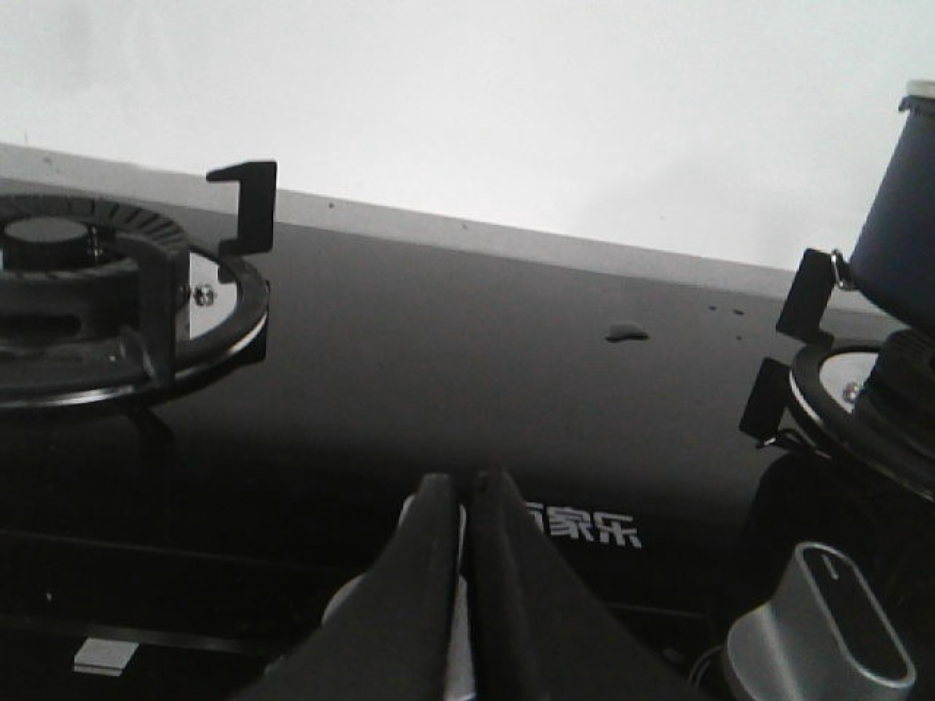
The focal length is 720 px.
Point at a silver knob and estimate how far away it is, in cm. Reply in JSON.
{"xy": [826, 630], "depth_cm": 16.9}
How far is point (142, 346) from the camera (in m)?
0.261
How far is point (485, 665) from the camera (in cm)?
7.2
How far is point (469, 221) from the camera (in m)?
0.568
